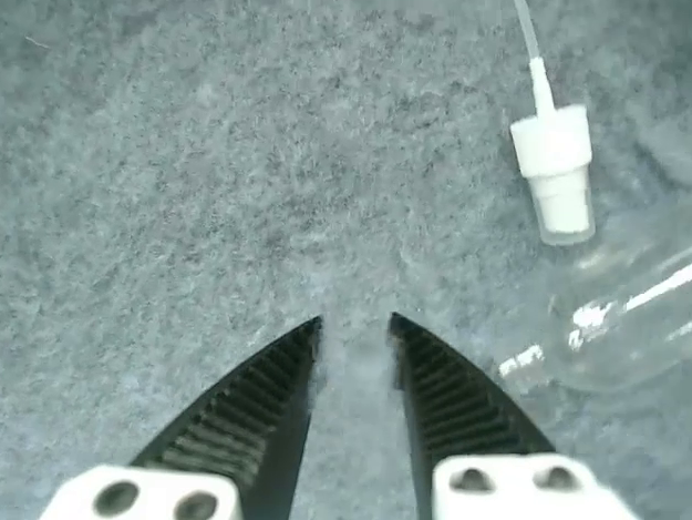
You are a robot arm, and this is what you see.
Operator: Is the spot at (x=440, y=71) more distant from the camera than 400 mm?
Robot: No.
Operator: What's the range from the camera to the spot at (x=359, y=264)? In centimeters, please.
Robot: It's 18.8 cm away.
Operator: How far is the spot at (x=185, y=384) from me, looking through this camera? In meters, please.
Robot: 0.201 m from the camera.
